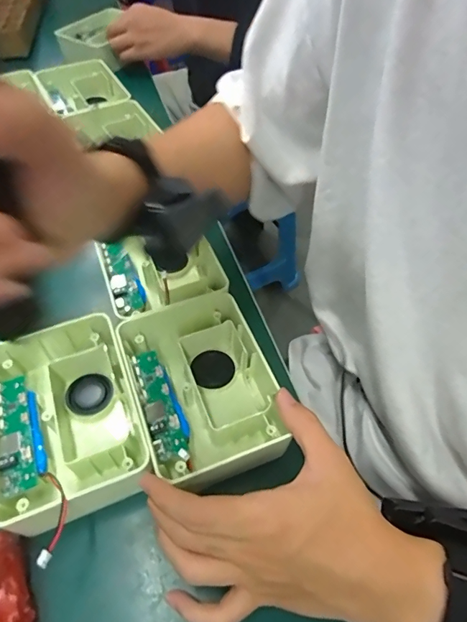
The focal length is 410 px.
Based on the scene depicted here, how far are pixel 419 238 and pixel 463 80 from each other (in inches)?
3.52

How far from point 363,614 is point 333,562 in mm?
42

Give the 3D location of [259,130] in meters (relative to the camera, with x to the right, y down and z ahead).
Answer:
(0.020, -0.144, 0.328)

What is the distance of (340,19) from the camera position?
242 mm

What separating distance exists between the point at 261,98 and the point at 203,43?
0.443 meters

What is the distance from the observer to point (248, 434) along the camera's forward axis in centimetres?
33.4

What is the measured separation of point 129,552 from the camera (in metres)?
0.293

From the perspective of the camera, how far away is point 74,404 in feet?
1.130

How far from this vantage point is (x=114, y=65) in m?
0.694

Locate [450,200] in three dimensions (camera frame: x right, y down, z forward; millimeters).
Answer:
(124, -64, 236)

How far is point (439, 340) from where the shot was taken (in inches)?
11.19

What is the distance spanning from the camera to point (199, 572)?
248 mm

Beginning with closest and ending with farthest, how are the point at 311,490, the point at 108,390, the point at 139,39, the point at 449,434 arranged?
the point at 311,490
the point at 449,434
the point at 108,390
the point at 139,39

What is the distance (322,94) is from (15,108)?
0.225 m

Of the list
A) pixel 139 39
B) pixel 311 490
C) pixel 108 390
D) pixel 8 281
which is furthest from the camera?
pixel 139 39

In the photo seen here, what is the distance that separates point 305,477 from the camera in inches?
10.39

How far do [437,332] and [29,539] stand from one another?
12.50 inches

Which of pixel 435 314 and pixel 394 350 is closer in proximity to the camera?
pixel 435 314

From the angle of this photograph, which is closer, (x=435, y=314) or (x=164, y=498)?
(x=164, y=498)

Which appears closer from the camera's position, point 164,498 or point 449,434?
point 164,498

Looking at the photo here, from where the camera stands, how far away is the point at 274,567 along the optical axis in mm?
240

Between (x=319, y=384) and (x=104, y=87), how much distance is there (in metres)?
0.548

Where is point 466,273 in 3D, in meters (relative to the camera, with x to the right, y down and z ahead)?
(0.139, -0.022, 0.245)
